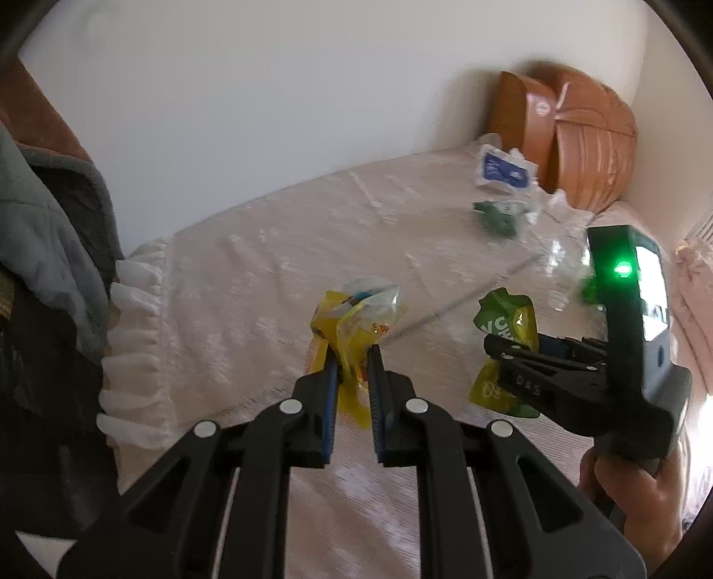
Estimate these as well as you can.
How much distance lies between the spot at pixel (400, 368) and the spot at pixel (336, 524), point to point? Use inches. Just the number.
5.7
I want to know how far the spot at pixel (562, 250) is from the camera. Use inches. Just the number.
12.0
The spot at pixel (400, 368) and the spot at pixel (402, 392): which one is nearer to the camera?
spot at pixel (402, 392)
For this photo, is the spot at pixel (336, 524) or the spot at pixel (553, 283) closer to the camera?
spot at pixel (336, 524)
Depth of the spot at pixel (186, 316) from the viewer? Use inches. Just the number.
10.3
What distance separates the spot at pixel (410, 244) from the camera? Use inches. Just the number.
12.3
Please estimate how far the spot at pixel (410, 244) lies from the spot at pixel (553, 283). Use inches. Just the number.
7.6
The spot at pixel (186, 316) is how far from the spot at pixel (562, 250)? Use inches. Just the number.
19.4
